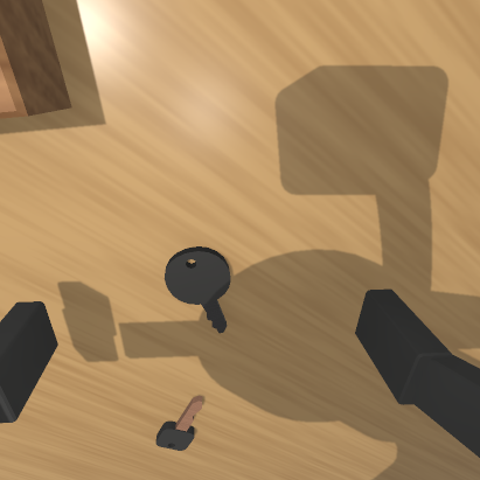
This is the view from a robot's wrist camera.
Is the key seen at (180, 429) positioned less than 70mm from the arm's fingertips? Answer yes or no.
no
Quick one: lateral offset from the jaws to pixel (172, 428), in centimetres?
1.9cm left
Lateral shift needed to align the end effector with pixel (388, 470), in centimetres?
11.5cm right
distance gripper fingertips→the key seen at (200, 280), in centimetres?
~1.4cm
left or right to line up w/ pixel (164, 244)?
left
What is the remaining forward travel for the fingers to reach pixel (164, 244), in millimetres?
~15mm
